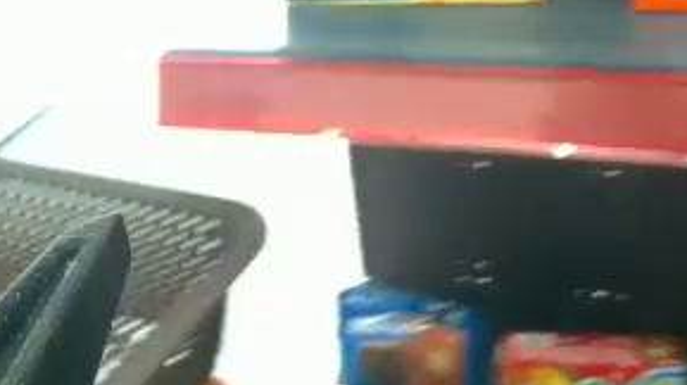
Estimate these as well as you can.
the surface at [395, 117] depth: 41.0 centimetres.
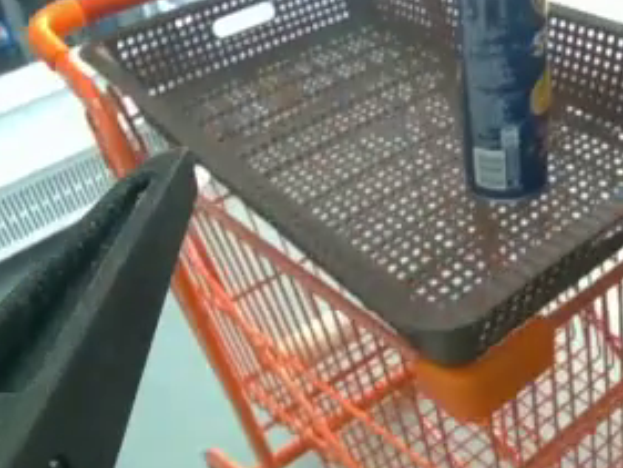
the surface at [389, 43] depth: 76.1 centimetres.
